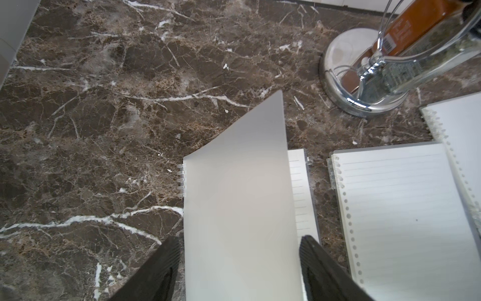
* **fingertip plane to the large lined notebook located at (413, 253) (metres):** 0.081
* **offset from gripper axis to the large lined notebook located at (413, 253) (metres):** right 0.237 and down 0.131
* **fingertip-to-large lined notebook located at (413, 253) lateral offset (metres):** right 0.237
